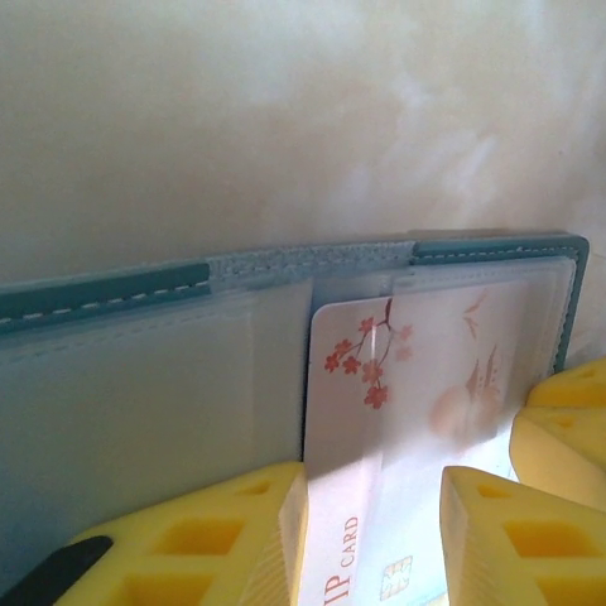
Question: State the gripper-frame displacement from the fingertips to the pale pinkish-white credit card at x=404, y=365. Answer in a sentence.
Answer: The pale pinkish-white credit card at x=404, y=365 is 0.2 inches right, 0.7 inches up and 0.6 inches forward.

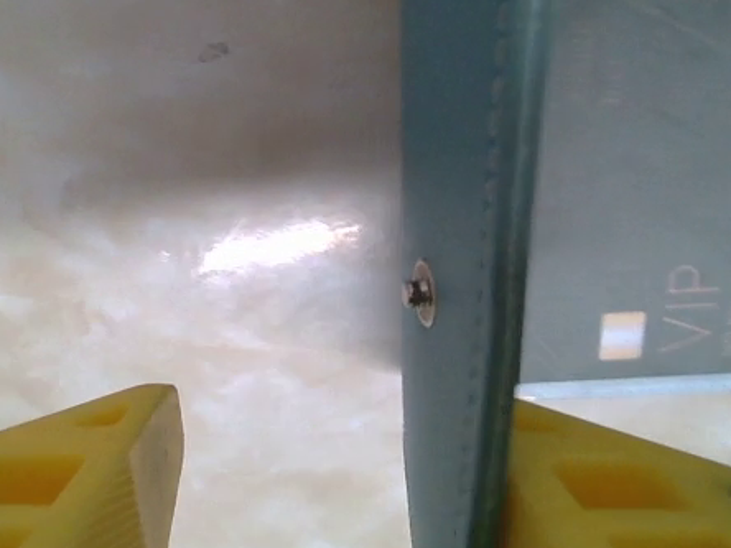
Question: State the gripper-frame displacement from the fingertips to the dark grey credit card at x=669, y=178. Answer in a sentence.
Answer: The dark grey credit card at x=669, y=178 is 2.5 inches right, 0.8 inches up and 1.5 inches forward.

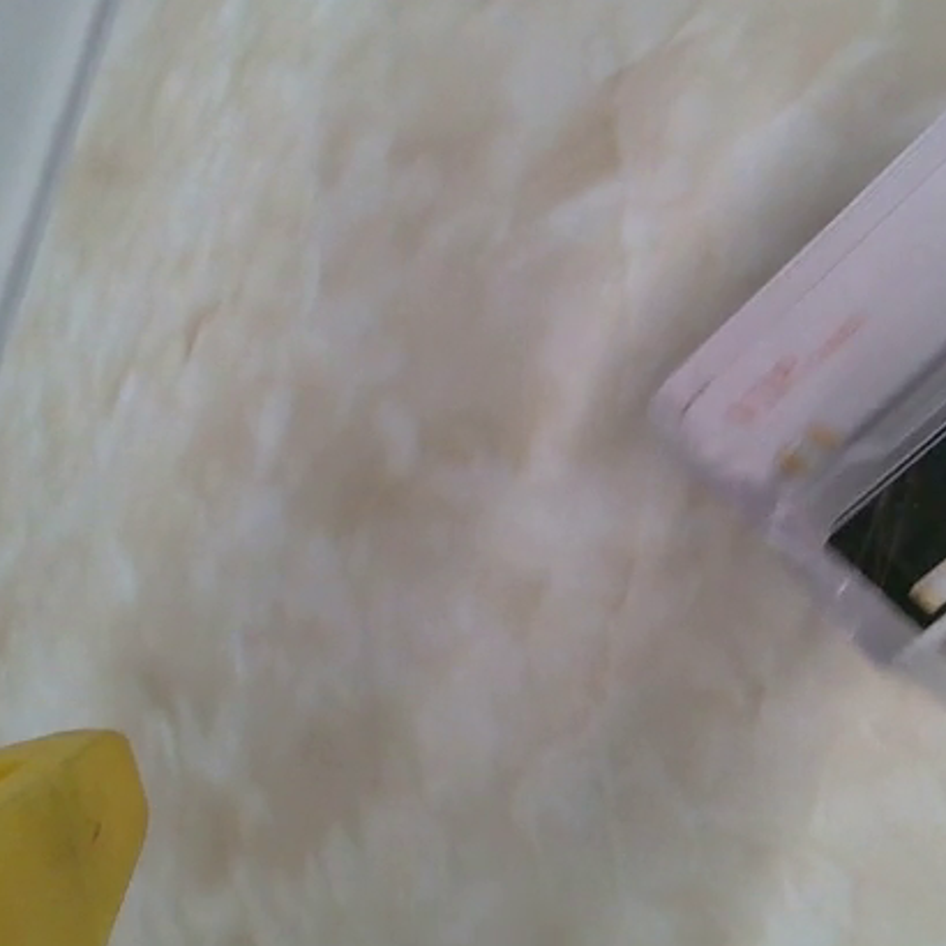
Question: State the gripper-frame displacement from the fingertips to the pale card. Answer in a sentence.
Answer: The pale card is 2.0 inches right, 1.1 inches up and 3.5 inches forward.

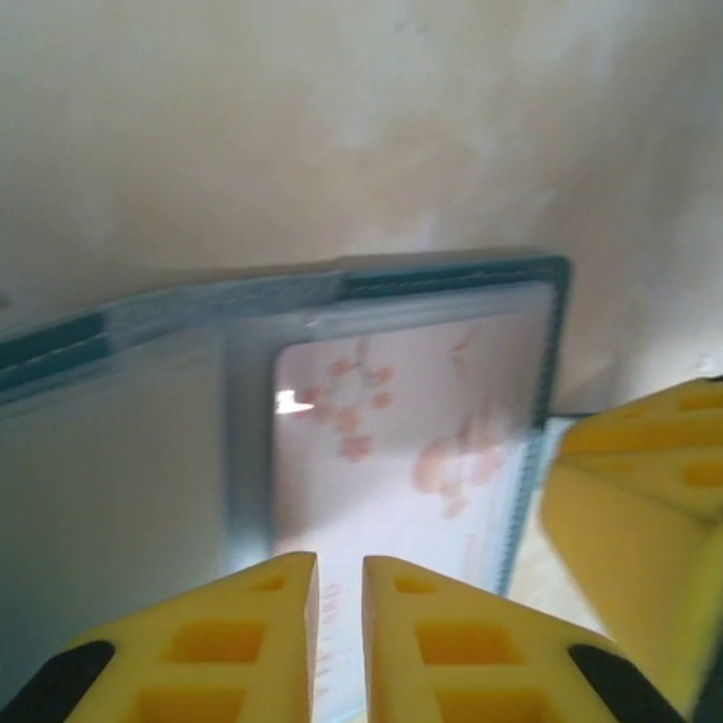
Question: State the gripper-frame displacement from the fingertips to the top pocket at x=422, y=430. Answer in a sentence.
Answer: The top pocket is 0.7 inches right, 0.2 inches up and 1.5 inches forward.

